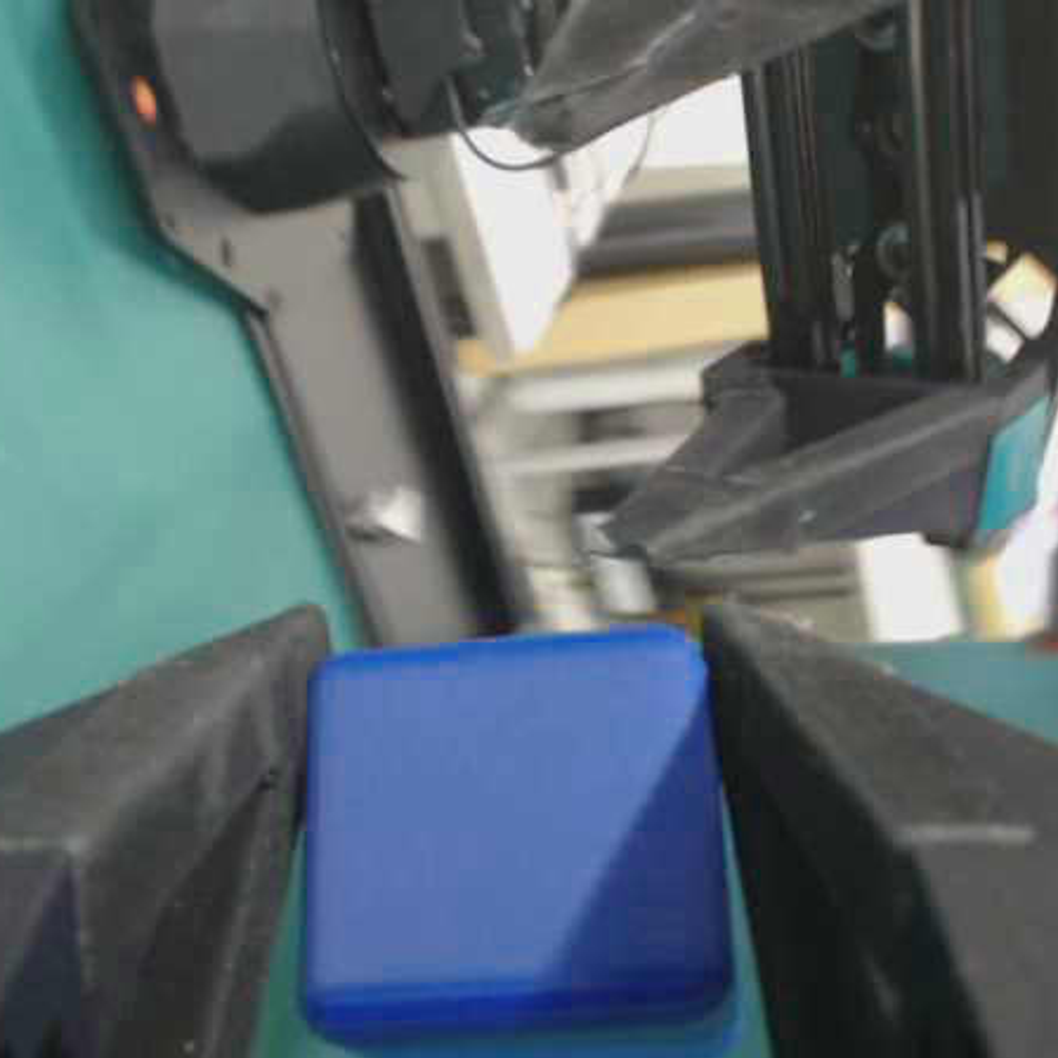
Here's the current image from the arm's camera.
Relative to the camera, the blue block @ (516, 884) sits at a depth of 133 mm.
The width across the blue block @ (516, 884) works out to 37 mm.
